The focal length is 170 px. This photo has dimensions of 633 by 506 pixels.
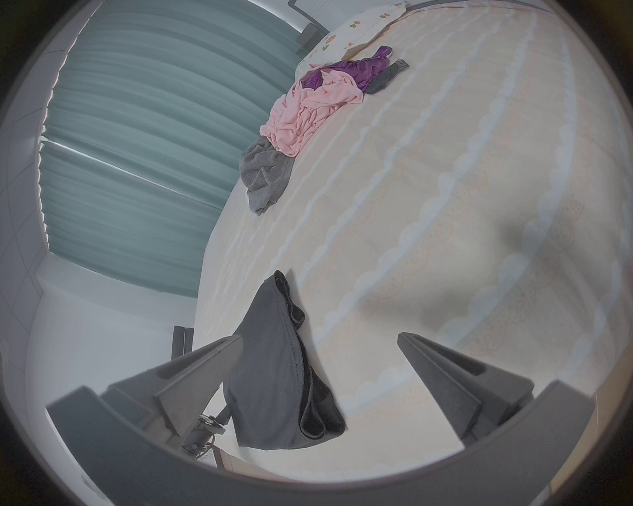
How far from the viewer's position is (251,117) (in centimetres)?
109.6

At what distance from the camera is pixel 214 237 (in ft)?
3.641

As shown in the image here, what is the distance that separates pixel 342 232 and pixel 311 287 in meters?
0.075

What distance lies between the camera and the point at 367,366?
0.125 meters

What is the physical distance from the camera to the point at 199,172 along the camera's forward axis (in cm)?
123.9

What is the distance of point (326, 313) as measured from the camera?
0.177 m

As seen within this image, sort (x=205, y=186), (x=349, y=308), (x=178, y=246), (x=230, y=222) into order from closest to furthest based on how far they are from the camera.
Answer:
(x=349, y=308)
(x=230, y=222)
(x=205, y=186)
(x=178, y=246)

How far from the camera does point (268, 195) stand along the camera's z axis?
1.153 feet

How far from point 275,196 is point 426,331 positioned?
0.360 metres

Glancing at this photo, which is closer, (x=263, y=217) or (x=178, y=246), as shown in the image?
(x=263, y=217)

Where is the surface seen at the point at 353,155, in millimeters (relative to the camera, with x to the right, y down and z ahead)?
(52, -137, 217)

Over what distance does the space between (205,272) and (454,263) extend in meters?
1.212

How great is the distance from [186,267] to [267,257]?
88.08 inches

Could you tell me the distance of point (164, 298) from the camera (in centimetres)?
189.5

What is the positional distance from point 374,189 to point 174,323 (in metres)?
2.759

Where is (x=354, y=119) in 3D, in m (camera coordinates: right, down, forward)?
(0.065, -0.230, 0.243)

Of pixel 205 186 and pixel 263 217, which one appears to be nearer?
pixel 263 217

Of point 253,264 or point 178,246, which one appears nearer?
point 253,264

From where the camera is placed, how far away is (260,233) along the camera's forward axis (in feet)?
1.263

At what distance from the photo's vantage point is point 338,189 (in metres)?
0.221

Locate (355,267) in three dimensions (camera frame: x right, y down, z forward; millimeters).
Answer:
(39, 14, 166)

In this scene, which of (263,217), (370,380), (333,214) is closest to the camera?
(370,380)

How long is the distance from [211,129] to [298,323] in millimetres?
1600
